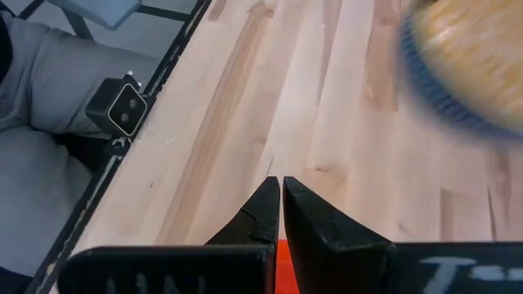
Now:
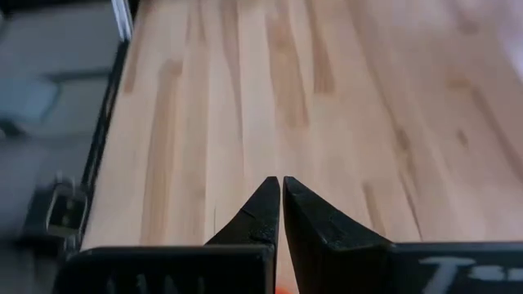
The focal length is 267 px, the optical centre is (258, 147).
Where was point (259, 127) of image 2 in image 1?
[341, 95]
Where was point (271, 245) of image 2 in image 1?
on the gripper
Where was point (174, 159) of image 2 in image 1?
[243, 98]
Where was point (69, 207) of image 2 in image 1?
[132, 105]
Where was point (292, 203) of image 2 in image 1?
on the gripper
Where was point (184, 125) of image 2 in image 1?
[262, 67]
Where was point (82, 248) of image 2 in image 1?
[129, 152]
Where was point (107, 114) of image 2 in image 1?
[186, 35]
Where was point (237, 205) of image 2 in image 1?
[297, 165]
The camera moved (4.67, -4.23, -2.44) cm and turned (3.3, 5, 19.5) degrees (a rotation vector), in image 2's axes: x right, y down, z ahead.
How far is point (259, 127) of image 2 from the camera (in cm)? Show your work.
Same point in image 1: (341, 95)
Lens distortion: small
Corrected for the turn = (341, 95) rotated by (-3.3, -5, -19.5) degrees = (297, 91)
Parallax in x = 297 - 259 = 38 px
Pixels from centre = 297 - 258 = 39 px
Depth = (focal length × move right - pixels from centre × move ahead) / parallax = (267 × 4.67 - 39 × (-2.44)) / 38 = (1246.89 - (-95.16)) / 38 = 1342.05 / 38 = 35.3 cm
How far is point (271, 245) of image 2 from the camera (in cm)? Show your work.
Same point in image 1: it moves with the camera, so can't triangulate
Depth by eye ≈ 5.8 cm
